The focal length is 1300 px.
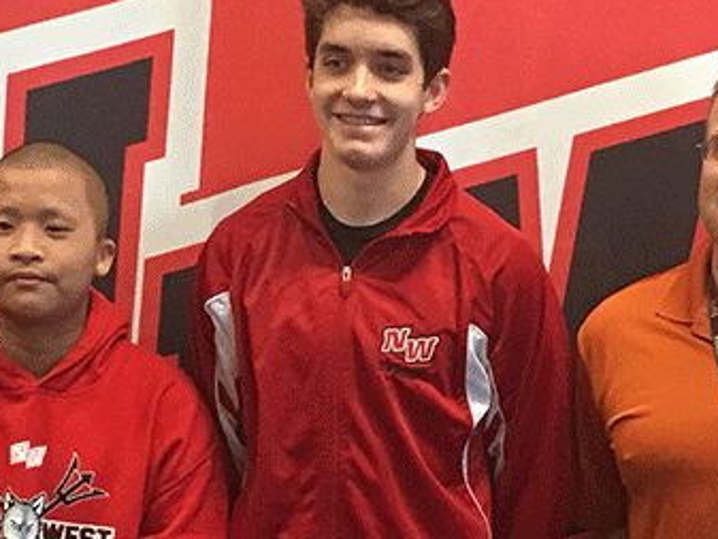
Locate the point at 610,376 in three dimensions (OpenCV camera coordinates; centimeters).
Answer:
(38, 16, 205)

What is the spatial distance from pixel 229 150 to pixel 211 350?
1.44 feet

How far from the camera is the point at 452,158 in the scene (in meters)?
2.39

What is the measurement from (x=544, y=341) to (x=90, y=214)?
28.7 inches

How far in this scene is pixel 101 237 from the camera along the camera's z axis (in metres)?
2.01

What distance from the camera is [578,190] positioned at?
241 cm

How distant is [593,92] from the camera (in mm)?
2404

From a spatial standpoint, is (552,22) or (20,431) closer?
(20,431)

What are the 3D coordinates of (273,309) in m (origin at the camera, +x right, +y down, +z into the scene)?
(-0.13, 0.06, 2.01)

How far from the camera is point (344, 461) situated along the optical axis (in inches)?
77.1

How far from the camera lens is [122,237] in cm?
235

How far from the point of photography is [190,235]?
2.35 metres

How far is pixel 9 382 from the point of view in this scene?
1.93 meters

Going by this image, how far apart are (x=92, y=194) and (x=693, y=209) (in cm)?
109

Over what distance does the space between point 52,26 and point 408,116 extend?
2.51ft

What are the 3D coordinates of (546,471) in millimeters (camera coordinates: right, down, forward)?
(293, 321, 2087)

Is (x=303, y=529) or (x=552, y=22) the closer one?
(x=303, y=529)

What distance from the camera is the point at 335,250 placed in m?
2.03

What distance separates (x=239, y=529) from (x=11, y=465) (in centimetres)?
36

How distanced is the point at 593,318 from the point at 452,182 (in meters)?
0.32

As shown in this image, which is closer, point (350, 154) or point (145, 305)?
point (350, 154)
